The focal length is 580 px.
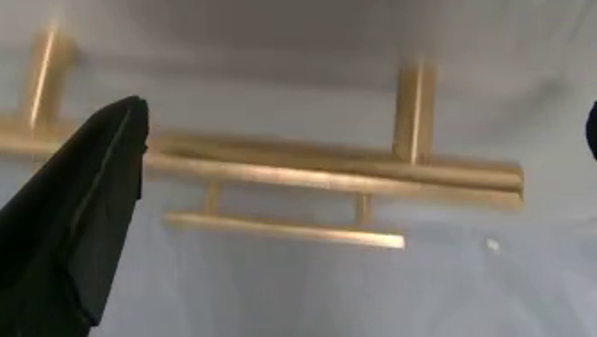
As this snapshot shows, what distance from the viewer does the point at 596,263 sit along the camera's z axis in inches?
22.16

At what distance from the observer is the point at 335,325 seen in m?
0.551

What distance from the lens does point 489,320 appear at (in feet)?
1.806

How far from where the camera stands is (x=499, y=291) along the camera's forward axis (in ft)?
1.831

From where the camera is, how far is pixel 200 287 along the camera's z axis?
1.849ft

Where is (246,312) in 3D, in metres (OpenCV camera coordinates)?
(-0.047, 0.133, 0.557)

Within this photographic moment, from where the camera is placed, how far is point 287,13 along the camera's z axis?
0.570 feet

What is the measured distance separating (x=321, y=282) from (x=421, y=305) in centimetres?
9.6

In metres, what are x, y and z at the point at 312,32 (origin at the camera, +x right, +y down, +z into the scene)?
(0.005, -0.043, 0.182)

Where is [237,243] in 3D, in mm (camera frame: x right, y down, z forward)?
(-57, 71, 571)

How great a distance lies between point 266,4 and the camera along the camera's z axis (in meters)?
0.170

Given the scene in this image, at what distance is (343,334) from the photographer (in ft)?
1.798

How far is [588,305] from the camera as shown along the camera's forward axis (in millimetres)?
555
